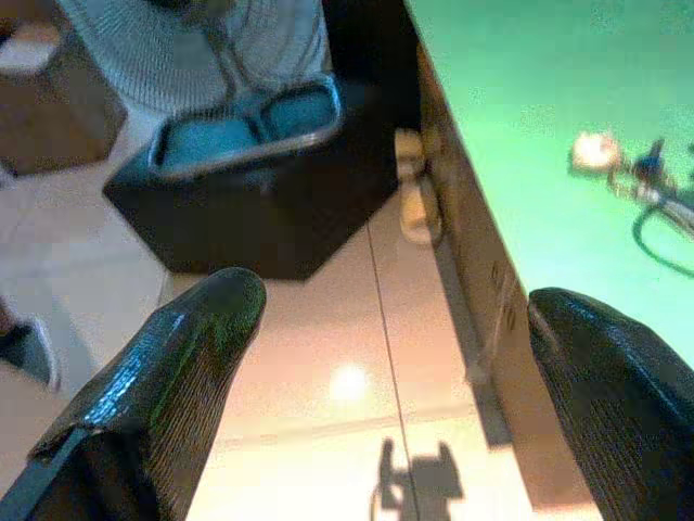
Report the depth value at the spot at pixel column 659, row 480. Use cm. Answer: 6.0 centimeters.
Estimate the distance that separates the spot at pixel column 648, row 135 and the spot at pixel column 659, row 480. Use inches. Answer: 15.8 inches.
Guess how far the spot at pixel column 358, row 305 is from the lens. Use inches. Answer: 35.3 inches.
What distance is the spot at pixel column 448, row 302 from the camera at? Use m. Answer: 0.871 meters.
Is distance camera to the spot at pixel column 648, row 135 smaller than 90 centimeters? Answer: Yes.
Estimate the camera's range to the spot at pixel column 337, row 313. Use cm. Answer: 89.4 centimeters.
